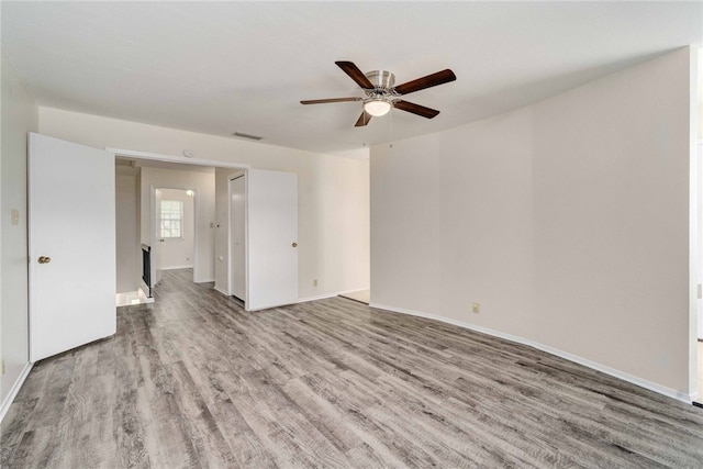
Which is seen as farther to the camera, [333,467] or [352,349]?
[352,349]

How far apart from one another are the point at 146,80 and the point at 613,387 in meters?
4.59

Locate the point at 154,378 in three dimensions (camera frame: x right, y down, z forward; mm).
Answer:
(-1640, 1197, 2611)

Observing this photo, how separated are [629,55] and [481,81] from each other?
3.35ft

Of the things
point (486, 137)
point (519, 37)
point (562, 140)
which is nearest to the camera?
point (519, 37)

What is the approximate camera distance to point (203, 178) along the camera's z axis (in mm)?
7516

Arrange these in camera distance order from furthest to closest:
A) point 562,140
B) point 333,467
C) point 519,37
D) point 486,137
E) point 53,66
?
point 486,137
point 562,140
point 53,66
point 519,37
point 333,467

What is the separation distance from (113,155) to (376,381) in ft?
12.3

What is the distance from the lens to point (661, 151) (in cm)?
239

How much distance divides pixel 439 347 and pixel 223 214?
4666 millimetres

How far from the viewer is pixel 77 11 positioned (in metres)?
1.84

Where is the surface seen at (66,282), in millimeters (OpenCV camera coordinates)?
(-2859, 485, 3148)

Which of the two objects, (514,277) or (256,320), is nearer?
(514,277)

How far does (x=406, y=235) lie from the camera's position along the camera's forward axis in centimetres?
455

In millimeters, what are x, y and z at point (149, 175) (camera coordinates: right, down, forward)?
(-4234, -1246, 6594)

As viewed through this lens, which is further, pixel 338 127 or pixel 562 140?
pixel 338 127

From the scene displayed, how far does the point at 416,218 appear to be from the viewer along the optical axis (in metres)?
4.42

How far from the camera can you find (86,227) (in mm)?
3316

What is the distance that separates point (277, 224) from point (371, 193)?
1.57 metres

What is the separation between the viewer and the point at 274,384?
251cm

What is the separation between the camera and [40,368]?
2.79 metres

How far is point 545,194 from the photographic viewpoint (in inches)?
124

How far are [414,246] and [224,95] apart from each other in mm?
2975
